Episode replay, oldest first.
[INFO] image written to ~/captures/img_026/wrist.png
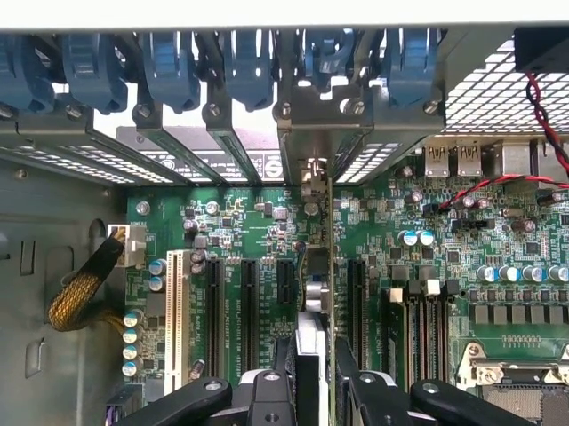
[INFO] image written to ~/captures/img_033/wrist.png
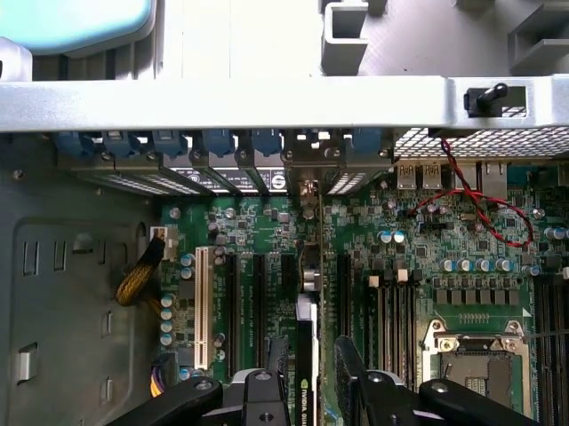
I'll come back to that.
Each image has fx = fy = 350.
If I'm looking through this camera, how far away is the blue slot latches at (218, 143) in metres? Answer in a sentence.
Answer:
The scene depth at the blue slot latches at (218, 143) is 0.143 m.
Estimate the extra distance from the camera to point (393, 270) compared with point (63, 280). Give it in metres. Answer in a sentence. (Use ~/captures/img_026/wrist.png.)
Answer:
Along the depth axis, point (393, 270) lies beyond point (63, 280) by 0.040 m.
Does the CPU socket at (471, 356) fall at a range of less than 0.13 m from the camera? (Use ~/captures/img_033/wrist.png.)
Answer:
Nope
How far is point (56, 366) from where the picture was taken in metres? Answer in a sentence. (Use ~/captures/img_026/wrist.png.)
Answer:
The estimated depth of point (56, 366) from the camera is 0.159 m.
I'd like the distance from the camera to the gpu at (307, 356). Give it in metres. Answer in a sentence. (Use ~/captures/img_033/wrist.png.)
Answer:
Seen from the camera, the gpu at (307, 356) lies at a depth of 0.184 m.
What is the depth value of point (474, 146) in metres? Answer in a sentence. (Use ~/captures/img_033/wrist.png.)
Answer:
The distance between the lens and point (474, 146) is 0.199 m.
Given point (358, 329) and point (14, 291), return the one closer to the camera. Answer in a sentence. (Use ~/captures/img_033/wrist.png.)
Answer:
Of point (14, 291) and point (358, 329), the one nearer the lens is point (14, 291).
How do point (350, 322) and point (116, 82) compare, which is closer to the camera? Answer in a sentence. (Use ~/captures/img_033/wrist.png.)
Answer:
Comparing point (350, 322) with point (116, 82), the nearer to the camera is point (116, 82).
